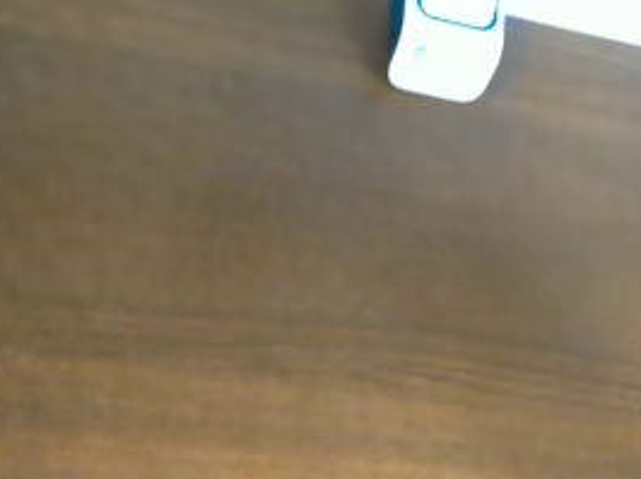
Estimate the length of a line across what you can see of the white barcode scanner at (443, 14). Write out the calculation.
Real size ≈ 9.4 cm
Edges: (392, 10), (502, 19)
Size in the image = √((502 - 392)² + (19 - 10)²) = 110 px
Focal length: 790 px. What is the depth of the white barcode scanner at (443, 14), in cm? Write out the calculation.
Distance = focal length × real size / size in the image = 790 × 9.4 / 110 = 67.5 cm
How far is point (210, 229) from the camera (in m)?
0.565
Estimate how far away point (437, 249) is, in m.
0.610
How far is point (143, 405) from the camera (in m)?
0.486
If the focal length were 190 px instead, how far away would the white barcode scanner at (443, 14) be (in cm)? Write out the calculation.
Distance = focal length × real size / size in the image = 190 × 9.4 / 110 = 16.2 cm
